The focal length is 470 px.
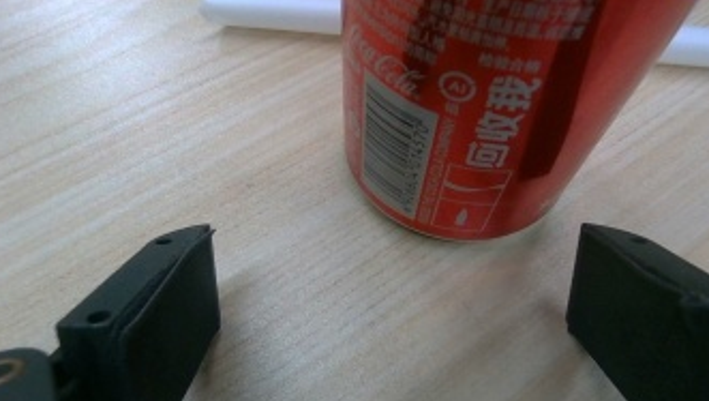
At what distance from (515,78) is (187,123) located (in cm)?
9.5

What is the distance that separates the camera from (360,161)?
0.349 feet

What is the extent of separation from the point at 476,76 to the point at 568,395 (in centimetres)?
7.0

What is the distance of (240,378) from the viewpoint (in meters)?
0.097

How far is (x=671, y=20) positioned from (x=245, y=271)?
0.093 meters

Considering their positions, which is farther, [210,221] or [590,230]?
[210,221]

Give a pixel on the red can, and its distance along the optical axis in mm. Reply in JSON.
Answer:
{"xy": [489, 82], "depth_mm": 71}

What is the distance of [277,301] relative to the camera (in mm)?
106

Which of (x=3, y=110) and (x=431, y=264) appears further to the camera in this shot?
(x=3, y=110)

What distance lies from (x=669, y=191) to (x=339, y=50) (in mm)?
103

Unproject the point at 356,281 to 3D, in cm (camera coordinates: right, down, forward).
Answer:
(0.1, 1.9, 10.8)

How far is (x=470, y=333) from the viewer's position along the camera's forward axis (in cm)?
10.2

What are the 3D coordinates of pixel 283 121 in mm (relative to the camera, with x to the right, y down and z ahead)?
(-20, -22, 134)

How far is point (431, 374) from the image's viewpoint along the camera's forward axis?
97 mm

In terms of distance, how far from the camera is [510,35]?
6.4 centimetres

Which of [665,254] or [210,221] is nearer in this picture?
[665,254]

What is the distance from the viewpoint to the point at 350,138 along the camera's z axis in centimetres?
10.8

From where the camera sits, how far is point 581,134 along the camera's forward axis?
0.083m

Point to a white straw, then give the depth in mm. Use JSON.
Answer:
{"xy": [270, 11], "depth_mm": 147}
